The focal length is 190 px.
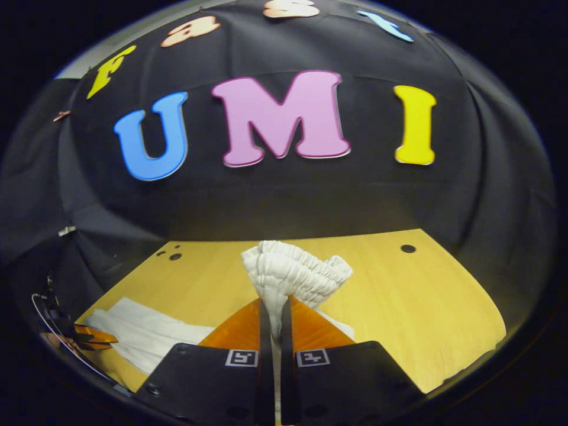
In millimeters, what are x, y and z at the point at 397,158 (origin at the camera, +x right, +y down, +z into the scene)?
(361, -198, 502)

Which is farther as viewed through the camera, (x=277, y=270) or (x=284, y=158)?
(x=284, y=158)

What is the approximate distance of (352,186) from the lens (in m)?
0.569

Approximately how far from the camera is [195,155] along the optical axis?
52.1 centimetres

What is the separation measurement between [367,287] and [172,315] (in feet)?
1.634

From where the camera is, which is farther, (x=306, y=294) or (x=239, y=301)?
(x=239, y=301)

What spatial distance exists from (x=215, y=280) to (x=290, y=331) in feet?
1.612

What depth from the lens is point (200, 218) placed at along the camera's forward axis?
2.156 ft

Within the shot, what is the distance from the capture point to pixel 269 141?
19.62 inches

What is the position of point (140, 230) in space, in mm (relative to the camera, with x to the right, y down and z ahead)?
(-672, 89, 703)

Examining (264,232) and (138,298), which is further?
(264,232)

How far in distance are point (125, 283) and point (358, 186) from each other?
2.976ft

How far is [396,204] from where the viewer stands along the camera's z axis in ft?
1.938

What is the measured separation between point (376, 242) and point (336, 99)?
20.99 inches

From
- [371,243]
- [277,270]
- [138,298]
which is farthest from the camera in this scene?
[371,243]

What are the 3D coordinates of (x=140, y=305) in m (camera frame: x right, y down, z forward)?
(-0.413, 0.301, 0.369)

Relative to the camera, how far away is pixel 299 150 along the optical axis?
51.3cm

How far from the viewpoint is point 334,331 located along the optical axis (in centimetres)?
8.3

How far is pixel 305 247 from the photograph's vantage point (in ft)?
2.123

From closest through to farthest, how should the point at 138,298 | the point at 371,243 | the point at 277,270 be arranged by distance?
the point at 277,270 < the point at 138,298 < the point at 371,243

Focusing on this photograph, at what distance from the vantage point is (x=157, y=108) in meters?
0.419

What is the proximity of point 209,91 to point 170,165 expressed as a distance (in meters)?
0.298

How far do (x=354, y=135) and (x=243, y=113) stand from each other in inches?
12.60
